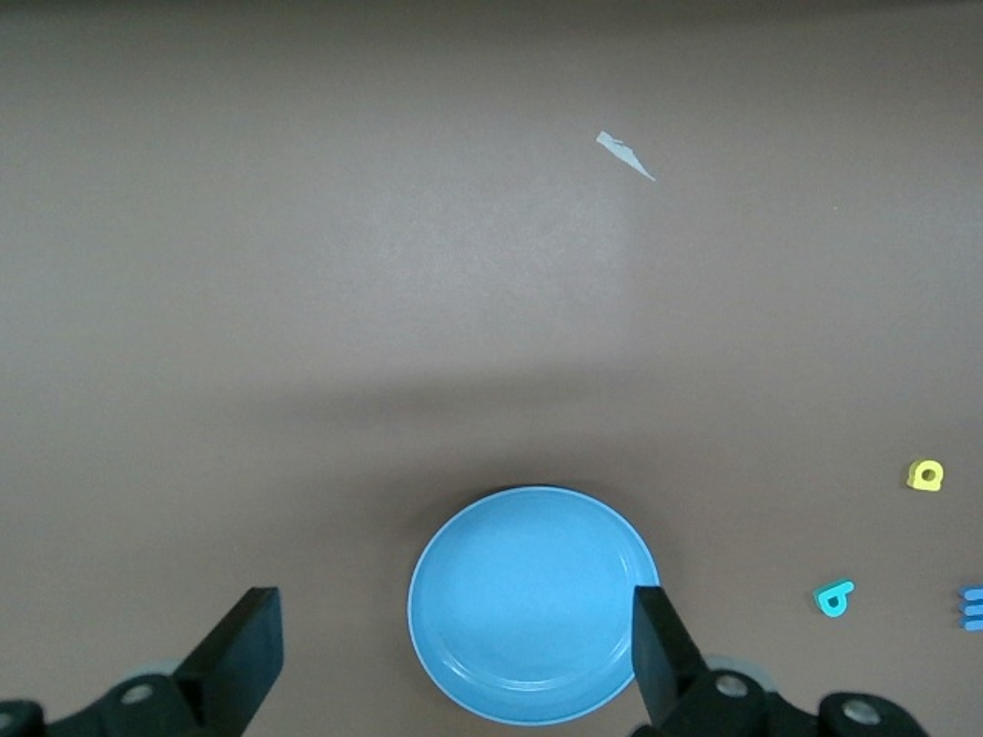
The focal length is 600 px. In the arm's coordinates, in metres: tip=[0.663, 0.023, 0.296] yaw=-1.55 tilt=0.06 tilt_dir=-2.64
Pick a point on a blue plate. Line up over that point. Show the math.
Blue plate: at (524, 584)
Where the gripper would land: (472, 400)
Offset right in the image ≈ 0.038 m
Offset up in the image ≈ -0.150 m
Image right, in the arm's axes = (cos(yaw), sin(yaw)) = (cos(-1.55), sin(-1.55)) = (0.021, -1.000)
Image up, in the arm's axes = (-sin(yaw), cos(yaw)) = (1.000, 0.021)
Move = offset right × image right + offset up × image up = 0.038 × (0.021, -1.000) + (-0.150) × (1.000, 0.021) = (-0.149, -0.041) m
New position = tip + move = (0.663, 0.023) + (-0.149, -0.041) = (0.514, -0.018) m
Distance to move = √((-0.149)² + (-0.041)²) = 0.155 m
Lined up before the move (within 0.02 m)? 0.155 ≥ 0.02, so no
